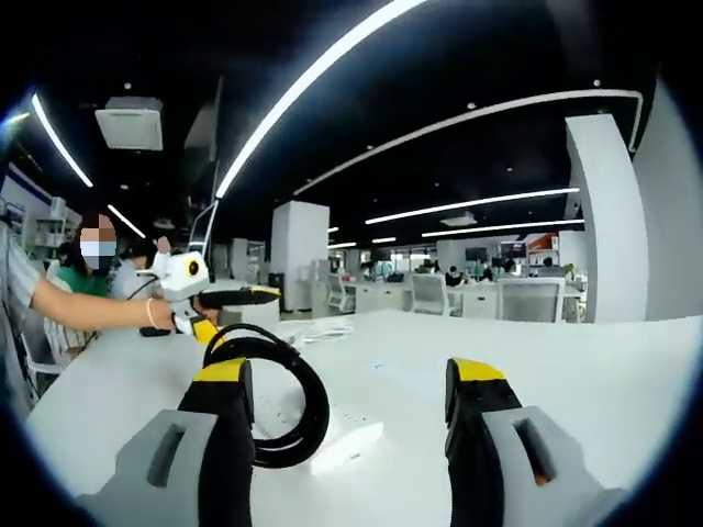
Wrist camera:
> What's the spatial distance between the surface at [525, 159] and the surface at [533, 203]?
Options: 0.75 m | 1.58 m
1.58 m
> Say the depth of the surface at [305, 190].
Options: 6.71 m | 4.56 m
4.56 m
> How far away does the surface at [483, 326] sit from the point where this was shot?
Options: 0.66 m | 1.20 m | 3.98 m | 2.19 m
0.66 m
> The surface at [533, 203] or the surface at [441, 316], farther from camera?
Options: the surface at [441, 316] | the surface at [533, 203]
the surface at [533, 203]
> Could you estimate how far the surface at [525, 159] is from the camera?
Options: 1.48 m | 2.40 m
2.40 m
